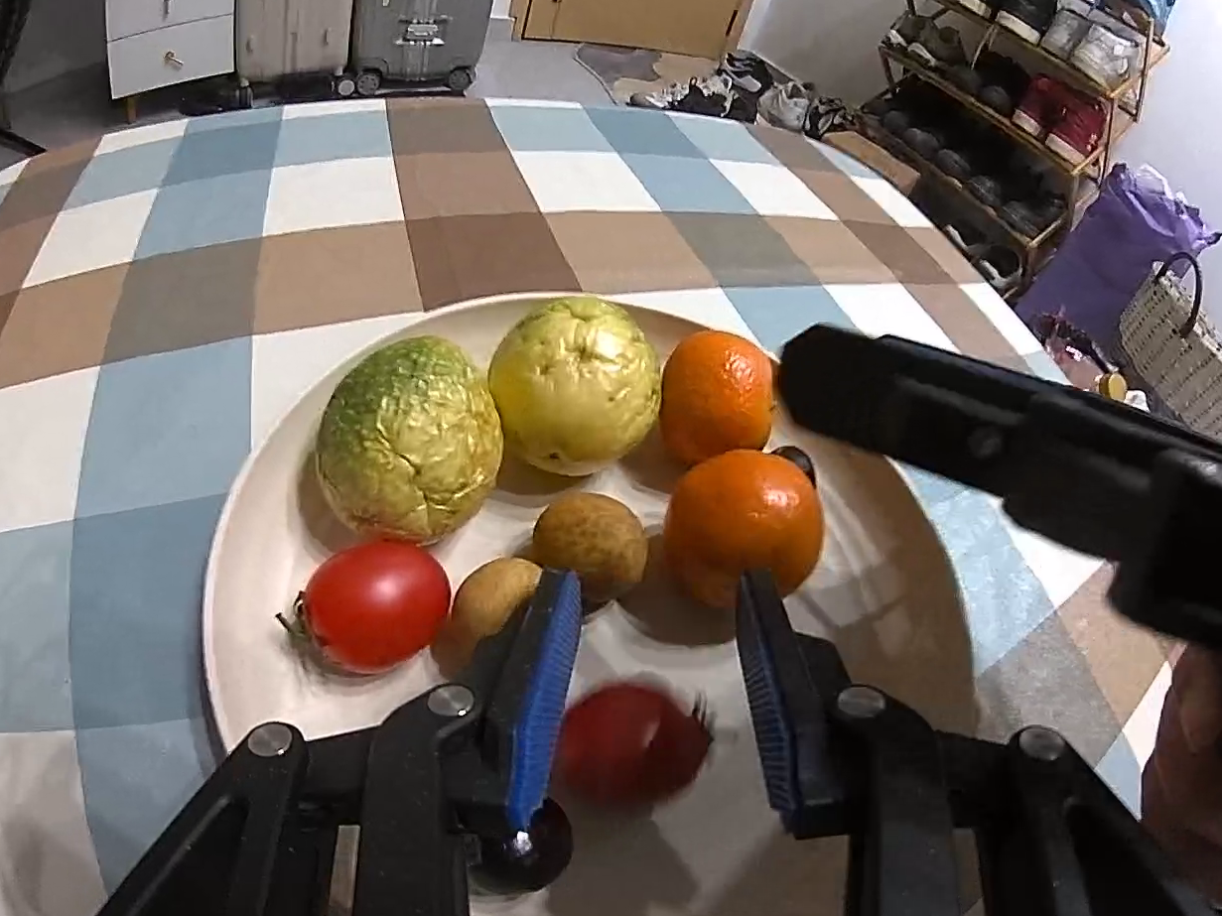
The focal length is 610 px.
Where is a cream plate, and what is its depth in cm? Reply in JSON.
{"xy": [695, 903], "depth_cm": 10.8}
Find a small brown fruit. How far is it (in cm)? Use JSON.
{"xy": [590, 536], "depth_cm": 13.8}
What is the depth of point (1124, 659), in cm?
19.4
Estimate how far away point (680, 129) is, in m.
0.381
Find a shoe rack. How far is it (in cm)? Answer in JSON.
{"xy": [1125, 101], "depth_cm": 94.3}
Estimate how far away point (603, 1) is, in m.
1.748
